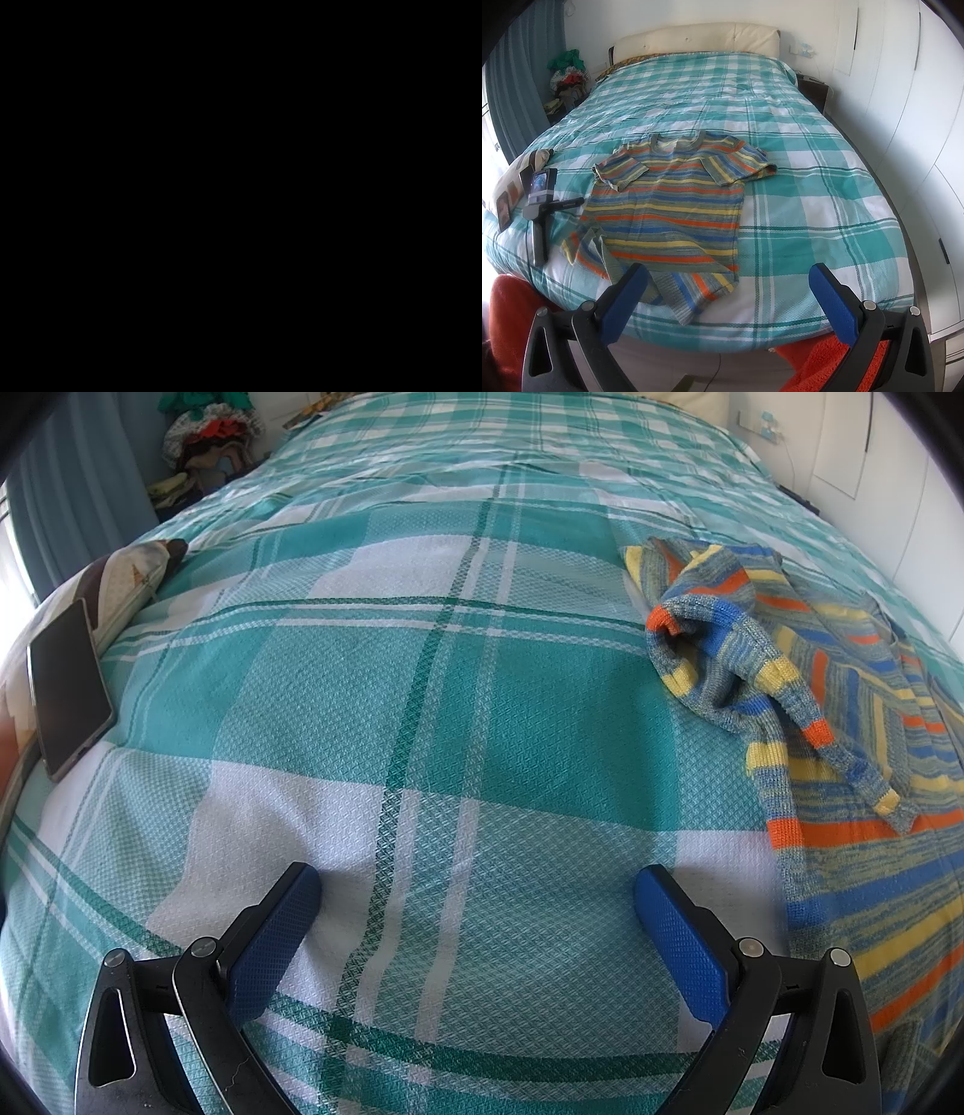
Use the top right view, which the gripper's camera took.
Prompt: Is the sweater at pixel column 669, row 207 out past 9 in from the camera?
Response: Yes

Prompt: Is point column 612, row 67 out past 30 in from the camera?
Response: Yes

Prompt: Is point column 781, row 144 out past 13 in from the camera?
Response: Yes

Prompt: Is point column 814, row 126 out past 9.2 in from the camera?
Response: Yes

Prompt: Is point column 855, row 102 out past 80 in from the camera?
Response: No

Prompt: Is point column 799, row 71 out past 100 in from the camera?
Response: No

